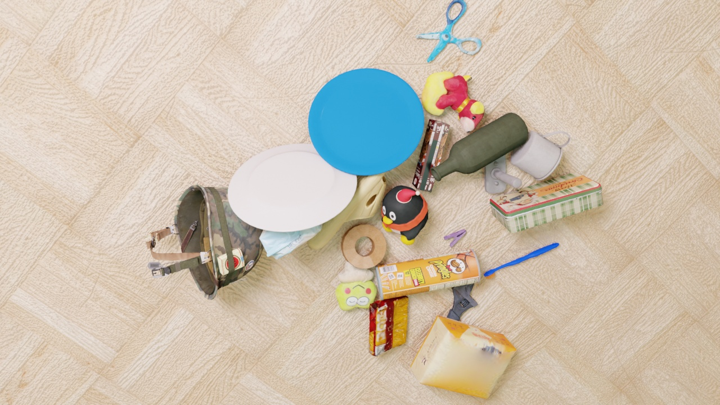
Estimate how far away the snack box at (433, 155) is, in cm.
106.2
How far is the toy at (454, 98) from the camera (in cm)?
103.5
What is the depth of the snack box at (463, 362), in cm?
116.7
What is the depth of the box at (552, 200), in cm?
107.9
